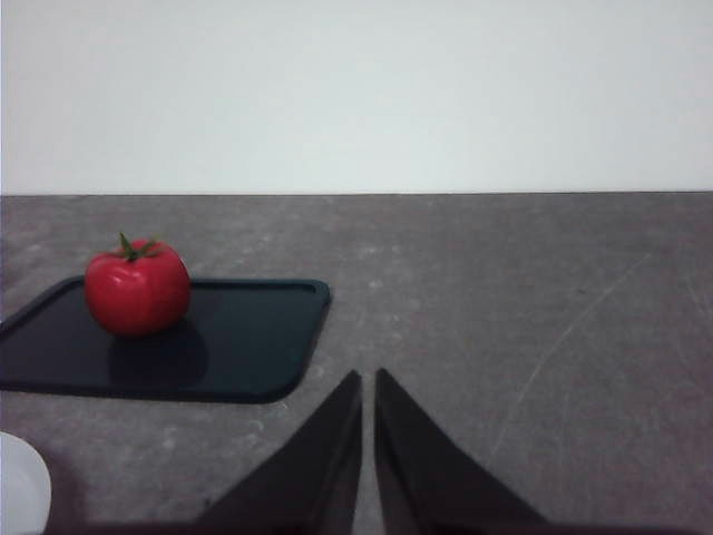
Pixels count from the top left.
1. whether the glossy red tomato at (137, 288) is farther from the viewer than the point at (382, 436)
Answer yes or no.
yes
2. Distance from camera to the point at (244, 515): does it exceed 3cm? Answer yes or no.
yes
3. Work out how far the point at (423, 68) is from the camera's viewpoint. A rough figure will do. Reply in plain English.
By my estimate, the point at (423, 68) is 65cm from the camera.
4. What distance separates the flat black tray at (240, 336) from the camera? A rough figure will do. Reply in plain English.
The flat black tray at (240, 336) lies at roughly 40cm from the camera.
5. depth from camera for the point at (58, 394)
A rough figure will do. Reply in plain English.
Looking through the camera, the point at (58, 394) is about 35cm away.
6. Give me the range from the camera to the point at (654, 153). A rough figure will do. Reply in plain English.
The point at (654, 153) sits 66cm from the camera.
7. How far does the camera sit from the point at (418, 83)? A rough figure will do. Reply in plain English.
The point at (418, 83) lies at roughly 65cm from the camera.
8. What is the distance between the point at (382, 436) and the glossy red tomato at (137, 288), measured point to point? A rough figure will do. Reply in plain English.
The Euclidean distance from the point at (382, 436) to the glossy red tomato at (137, 288) measures 32cm.
